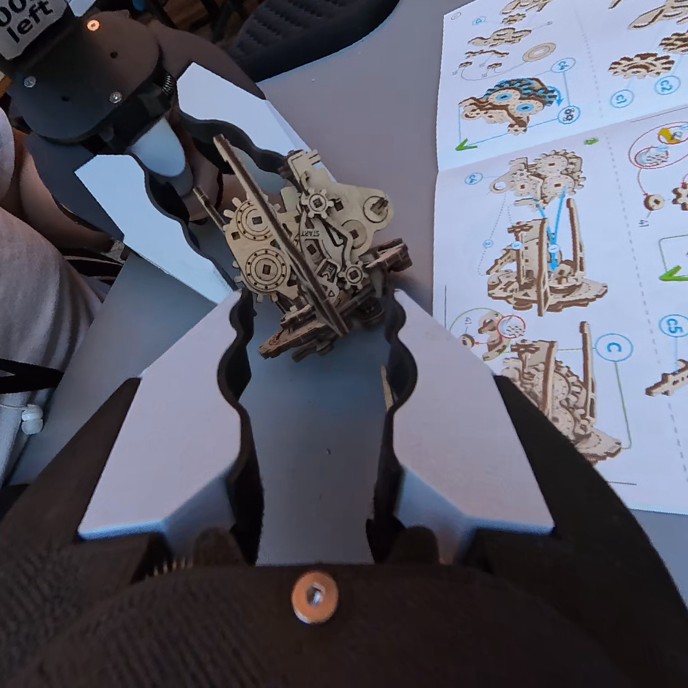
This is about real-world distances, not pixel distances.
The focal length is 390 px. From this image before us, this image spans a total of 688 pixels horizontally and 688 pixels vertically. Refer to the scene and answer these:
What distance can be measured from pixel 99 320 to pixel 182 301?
0.089 meters

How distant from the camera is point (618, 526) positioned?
2.60 inches

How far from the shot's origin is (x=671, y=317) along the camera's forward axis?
134 mm

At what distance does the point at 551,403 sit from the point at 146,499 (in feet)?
0.413

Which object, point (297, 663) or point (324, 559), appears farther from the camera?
point (324, 559)

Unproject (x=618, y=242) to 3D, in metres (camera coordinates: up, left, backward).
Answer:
(0.038, -0.101, -0.150)

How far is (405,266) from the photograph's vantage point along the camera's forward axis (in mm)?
158

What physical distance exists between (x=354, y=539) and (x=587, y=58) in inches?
9.37

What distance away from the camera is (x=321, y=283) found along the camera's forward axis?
0.480ft

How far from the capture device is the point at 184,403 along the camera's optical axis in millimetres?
84

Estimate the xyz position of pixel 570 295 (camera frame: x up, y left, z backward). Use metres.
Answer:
(0.018, -0.083, -0.150)

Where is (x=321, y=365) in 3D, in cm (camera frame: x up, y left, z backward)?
(-0.9, 1.1, -18.6)

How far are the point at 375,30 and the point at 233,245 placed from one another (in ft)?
0.841

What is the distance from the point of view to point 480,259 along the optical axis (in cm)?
17.1

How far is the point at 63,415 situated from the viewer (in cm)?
26.0

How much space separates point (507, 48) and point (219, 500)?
10.60 inches

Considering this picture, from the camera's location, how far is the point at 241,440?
3.00 inches

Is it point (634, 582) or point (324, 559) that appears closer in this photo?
point (634, 582)

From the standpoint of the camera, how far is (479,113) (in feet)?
0.666

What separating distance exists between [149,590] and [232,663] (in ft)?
0.047
